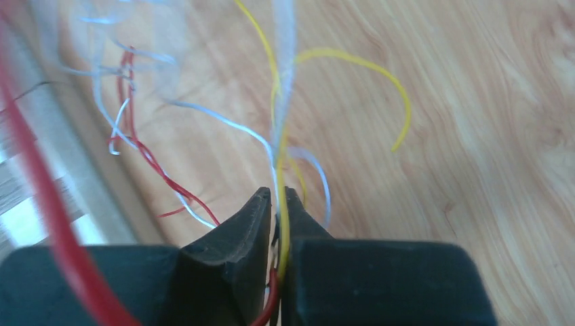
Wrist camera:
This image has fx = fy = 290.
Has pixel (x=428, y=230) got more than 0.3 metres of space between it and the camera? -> no
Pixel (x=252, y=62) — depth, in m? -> 0.198
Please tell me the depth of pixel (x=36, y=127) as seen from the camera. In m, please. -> 0.194
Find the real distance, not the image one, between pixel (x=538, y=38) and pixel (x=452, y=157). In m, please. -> 0.087
